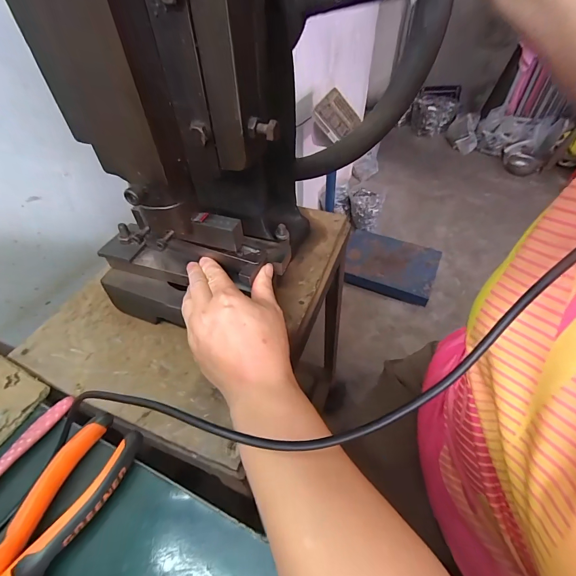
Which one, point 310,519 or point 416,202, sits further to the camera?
point 416,202

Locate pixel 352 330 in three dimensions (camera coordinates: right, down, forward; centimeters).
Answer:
(25.1, 16.6, 121.8)

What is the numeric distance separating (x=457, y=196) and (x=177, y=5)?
2.020 meters

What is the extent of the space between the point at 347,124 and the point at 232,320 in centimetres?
98.5

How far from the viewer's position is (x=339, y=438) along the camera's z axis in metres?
0.170

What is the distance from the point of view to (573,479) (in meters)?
0.151

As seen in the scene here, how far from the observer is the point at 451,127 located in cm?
222.4

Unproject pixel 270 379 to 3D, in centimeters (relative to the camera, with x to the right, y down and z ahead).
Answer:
(-1.3, 6.7, 22.9)

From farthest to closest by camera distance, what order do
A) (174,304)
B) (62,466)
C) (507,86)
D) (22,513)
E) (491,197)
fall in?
(507,86) > (491,197) > (174,304) > (62,466) > (22,513)

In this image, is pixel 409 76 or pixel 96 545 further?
pixel 409 76

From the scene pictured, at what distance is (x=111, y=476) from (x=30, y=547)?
0.183 feet

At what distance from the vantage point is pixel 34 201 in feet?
1.477

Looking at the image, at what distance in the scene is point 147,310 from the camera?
0.366 metres

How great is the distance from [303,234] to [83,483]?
37.5cm

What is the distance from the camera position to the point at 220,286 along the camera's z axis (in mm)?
277

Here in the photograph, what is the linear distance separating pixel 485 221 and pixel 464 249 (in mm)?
288

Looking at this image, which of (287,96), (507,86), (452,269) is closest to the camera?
(287,96)

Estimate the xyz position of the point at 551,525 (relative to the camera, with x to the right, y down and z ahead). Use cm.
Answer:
(13.2, 11.8, 15.6)

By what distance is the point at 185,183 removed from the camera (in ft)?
0.866

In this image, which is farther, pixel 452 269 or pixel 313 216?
pixel 452 269

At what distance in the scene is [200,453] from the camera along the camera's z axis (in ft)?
0.929

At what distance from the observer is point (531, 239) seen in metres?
0.207

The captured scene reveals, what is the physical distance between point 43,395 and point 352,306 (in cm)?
112.4
